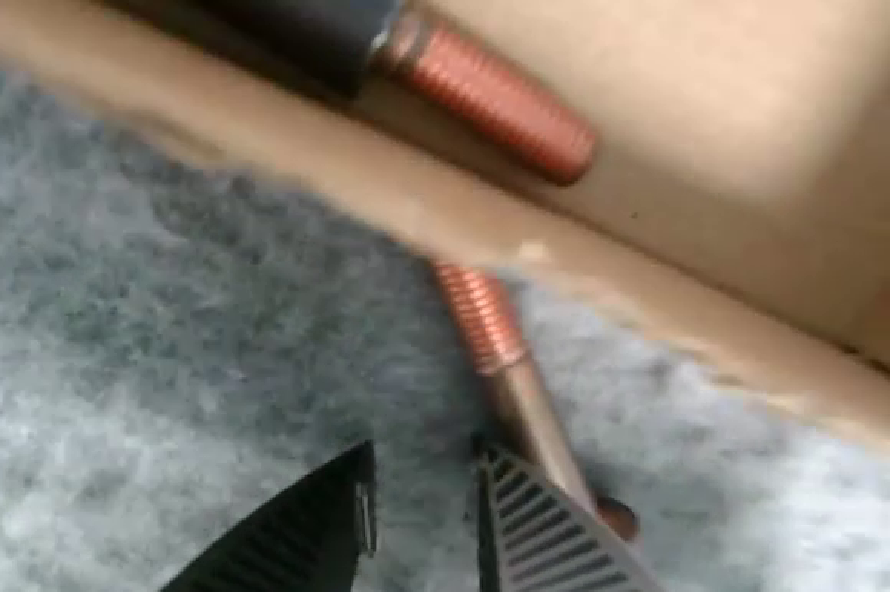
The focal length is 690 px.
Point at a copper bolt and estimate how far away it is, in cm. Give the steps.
Location: (427, 54)
Edge pixels: (392, 31), (591, 161)
Size in pixels = sqrt((591 - 392)^2 + (161 - 31)^2) = 238 px
Real size: about 3.2 cm
Depth = focal length * real size / size in pixels = 690 * 3.2 / 238 = 9.3 cm
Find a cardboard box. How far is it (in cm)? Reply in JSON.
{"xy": [725, 227], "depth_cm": 10.8}
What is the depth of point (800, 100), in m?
0.101
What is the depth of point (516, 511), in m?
0.104
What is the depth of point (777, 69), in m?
0.100
